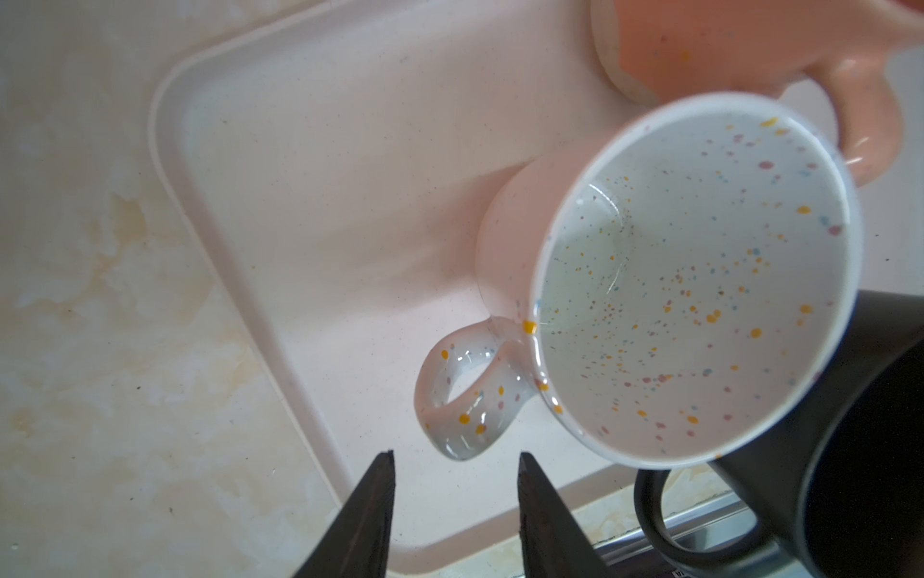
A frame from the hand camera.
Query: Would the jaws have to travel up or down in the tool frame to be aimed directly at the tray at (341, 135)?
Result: up
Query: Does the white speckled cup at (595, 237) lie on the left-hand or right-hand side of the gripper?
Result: right
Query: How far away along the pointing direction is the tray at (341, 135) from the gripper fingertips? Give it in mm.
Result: approximately 98 millimetres
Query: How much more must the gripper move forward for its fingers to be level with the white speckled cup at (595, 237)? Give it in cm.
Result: approximately 9.7 centimetres
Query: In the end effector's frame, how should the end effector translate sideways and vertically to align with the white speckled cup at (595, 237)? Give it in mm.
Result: right 72 millimetres and up 32 millimetres
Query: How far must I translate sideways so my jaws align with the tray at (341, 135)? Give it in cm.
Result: left 5.2 centimetres
